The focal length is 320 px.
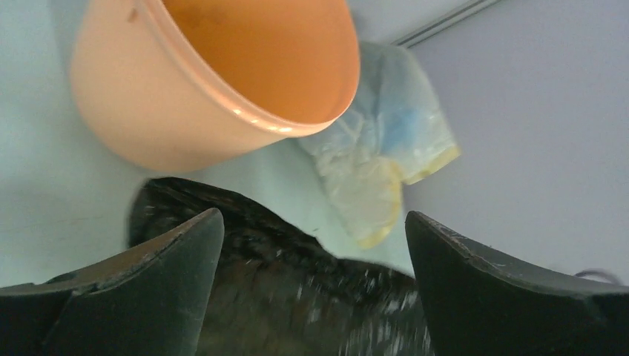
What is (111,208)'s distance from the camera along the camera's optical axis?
36.1 cm

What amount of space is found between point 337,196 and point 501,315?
1.793ft

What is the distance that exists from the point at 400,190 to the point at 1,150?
1.909ft

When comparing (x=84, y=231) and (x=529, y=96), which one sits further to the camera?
(x=529, y=96)

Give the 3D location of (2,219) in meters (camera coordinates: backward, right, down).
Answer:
(-0.295, -0.292, 0.037)

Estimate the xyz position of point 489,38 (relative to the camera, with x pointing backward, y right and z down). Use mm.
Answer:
(-768, 423, -343)

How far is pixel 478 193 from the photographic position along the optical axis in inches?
30.86

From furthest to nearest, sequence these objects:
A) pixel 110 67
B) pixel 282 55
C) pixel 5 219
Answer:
pixel 282 55 > pixel 5 219 > pixel 110 67

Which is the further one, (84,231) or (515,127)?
(515,127)

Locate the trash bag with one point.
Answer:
(297, 297)

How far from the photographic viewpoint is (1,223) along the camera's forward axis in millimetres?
293

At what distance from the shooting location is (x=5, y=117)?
31.0cm

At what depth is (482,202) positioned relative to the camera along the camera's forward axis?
2.555 feet

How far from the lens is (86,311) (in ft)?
0.201

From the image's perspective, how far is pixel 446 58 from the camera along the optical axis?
832 mm

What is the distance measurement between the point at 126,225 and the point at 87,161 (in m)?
0.083

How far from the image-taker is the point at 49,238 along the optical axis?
31.6 centimetres

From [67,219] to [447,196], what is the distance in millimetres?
782
